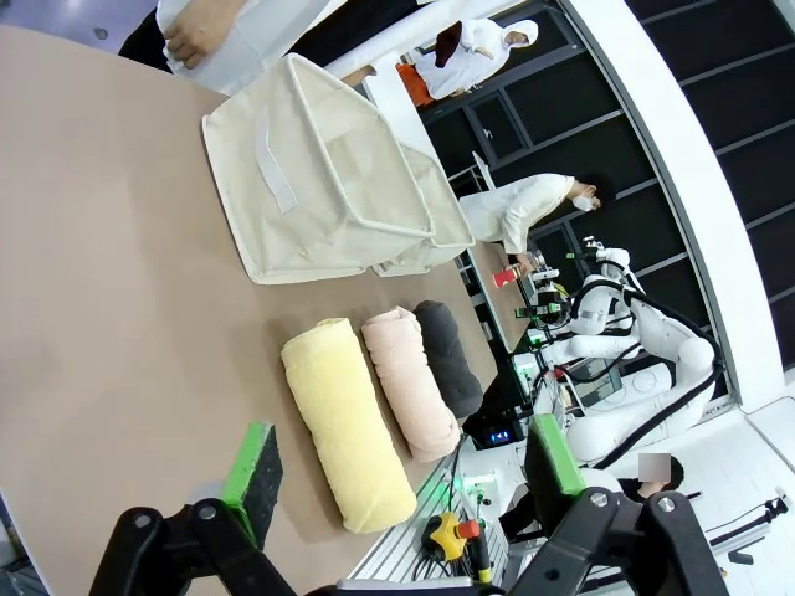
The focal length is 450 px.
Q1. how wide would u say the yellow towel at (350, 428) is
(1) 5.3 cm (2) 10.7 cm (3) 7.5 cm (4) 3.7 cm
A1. (3)

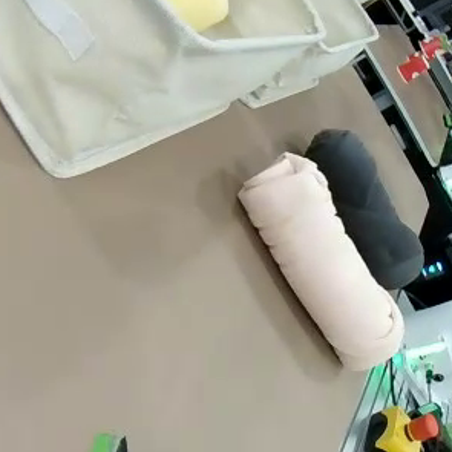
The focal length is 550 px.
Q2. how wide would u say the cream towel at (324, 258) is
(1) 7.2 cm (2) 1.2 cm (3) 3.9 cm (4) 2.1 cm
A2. (1)

